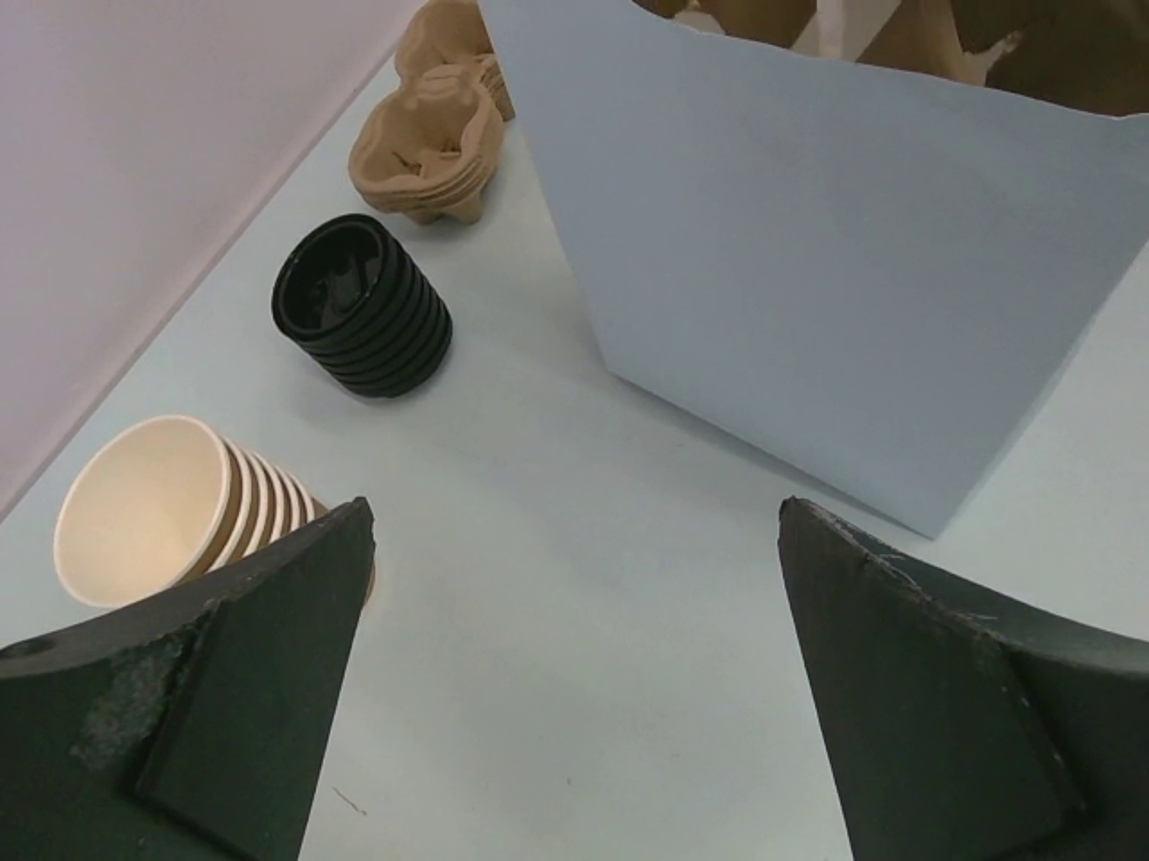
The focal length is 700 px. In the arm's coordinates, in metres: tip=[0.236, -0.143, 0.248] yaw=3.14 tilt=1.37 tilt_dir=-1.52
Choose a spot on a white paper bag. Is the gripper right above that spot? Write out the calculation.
White paper bag: at (851, 260)
Going straight down, the gripper lands at: (713, 678)
Offset right in the image ≈ 0.074 m
Offset up in the image ≈ 0.085 m
Image right, in the arm's axes = (cos(yaw), sin(yaw)) = (cos(3.14), sin(3.14)) = (-1.000, 0.002)
Image up, in the arm's axes = (-sin(yaw), cos(yaw)) = (-0.002, -1.000)
Move = offset right · image right + offset up · image up = 0.074 · (-1.000, 0.002) + 0.085 · (-0.002, -1.000) = (-0.074, -0.085) m
Target = tip + move = (0.236, -0.143) + (-0.074, -0.085) = (0.162, -0.228) m
Length of the move = √((-0.074)² + (-0.085)²) = 0.113 m
Lined up (within 0.02 m)? 0.113 ≥ 0.02, so no
